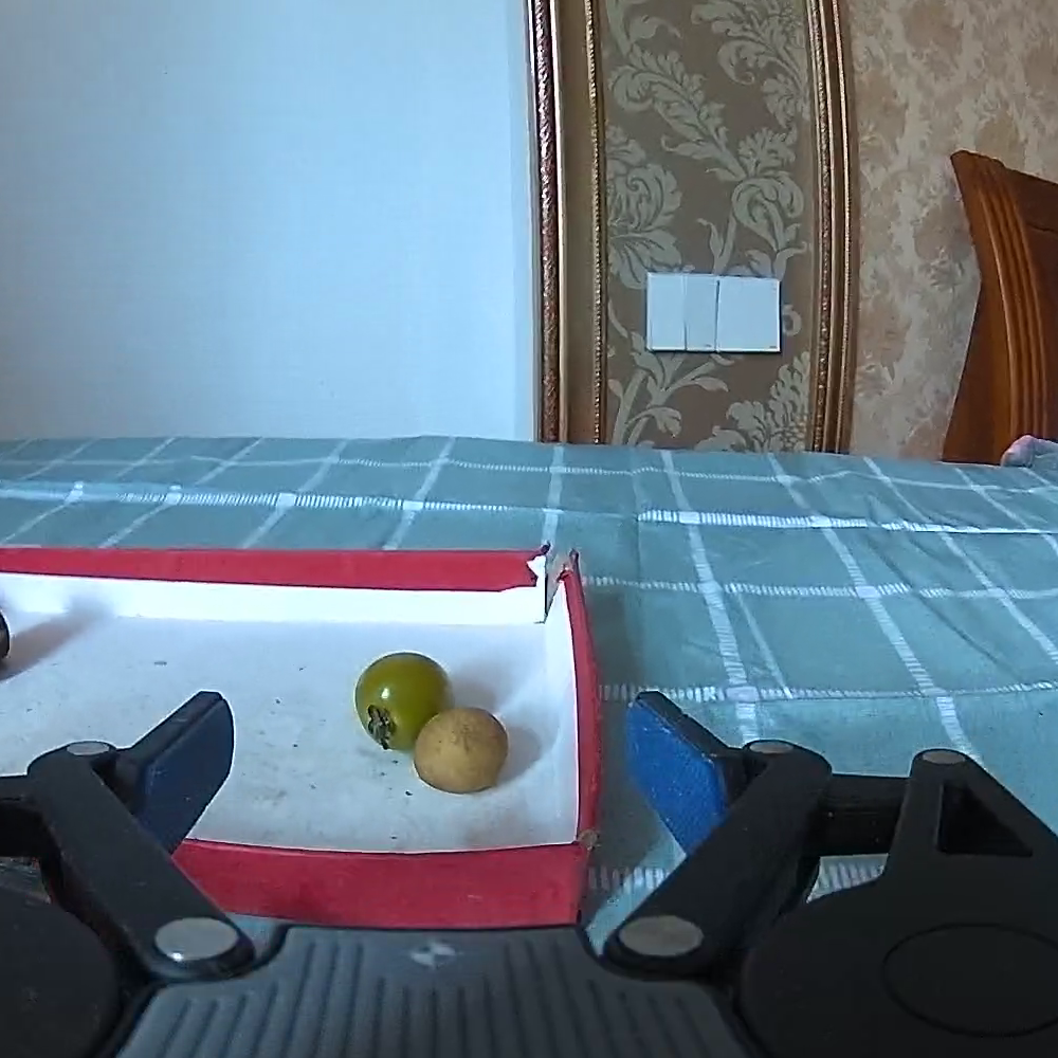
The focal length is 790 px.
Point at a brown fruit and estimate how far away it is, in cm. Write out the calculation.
Location: (464, 745)
Opposite edges: (414, 750), (507, 750)
Size in the image = 507 - 414 = 93 px
True size ≈ 3.0 cm
Distance from the camera = focal length × true size / size in the image = 790 × 3.0 / 93 = 25.5 cm
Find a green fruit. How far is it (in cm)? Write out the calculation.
Location: (399, 692)
Opposite edges: (368, 731), (432, 660)
Size in the image = √((432 - 368)² + (731 - 660)²) = 96 px
True size ≈ 3.3 cm
Distance from the camera = focal length × true size / size in the image = 790 × 3.3 / 96 = 27.2 cm
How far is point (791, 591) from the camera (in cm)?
38.3
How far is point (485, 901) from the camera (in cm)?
18.5
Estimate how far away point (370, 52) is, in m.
0.813
